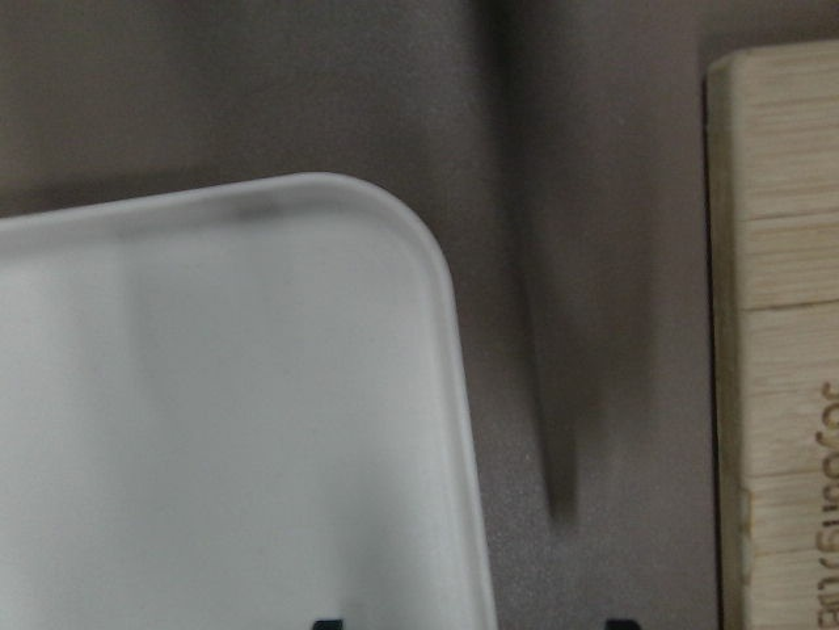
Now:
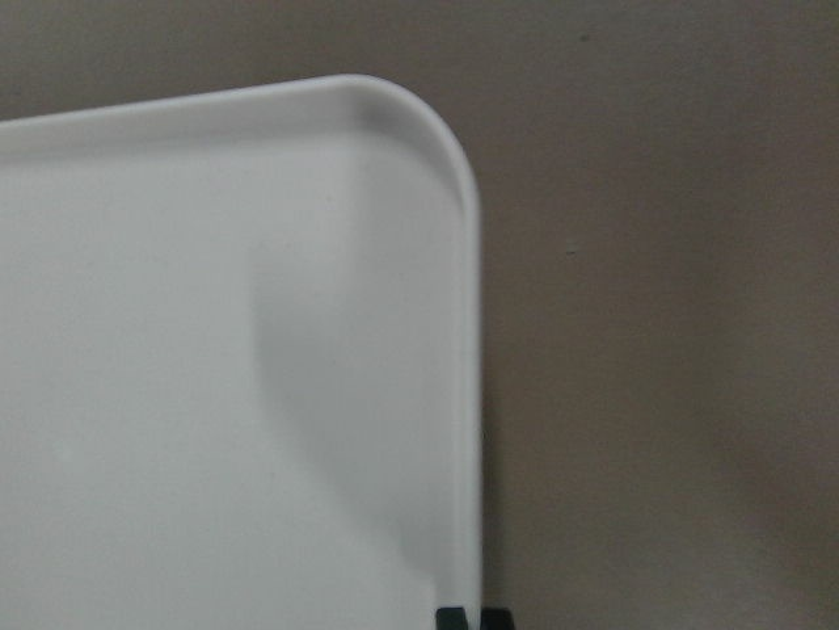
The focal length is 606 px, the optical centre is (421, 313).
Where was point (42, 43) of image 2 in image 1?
out of view
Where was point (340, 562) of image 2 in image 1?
out of view
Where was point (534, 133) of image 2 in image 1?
out of view
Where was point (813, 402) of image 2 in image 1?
out of view
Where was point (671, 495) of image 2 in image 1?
out of view
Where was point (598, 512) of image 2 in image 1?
out of view
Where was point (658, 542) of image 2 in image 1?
out of view
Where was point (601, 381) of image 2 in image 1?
out of view
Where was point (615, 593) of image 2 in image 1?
out of view
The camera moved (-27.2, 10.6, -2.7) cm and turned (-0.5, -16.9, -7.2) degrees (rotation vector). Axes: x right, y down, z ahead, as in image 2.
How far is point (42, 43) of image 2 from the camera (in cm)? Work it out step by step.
Same point in image 1: out of view, so can't triangulate
Depth by eye ≈ 36.0 cm
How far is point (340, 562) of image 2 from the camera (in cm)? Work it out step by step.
Same point in image 1: out of view, so can't triangulate
Depth by eye ≈ 18.2 cm
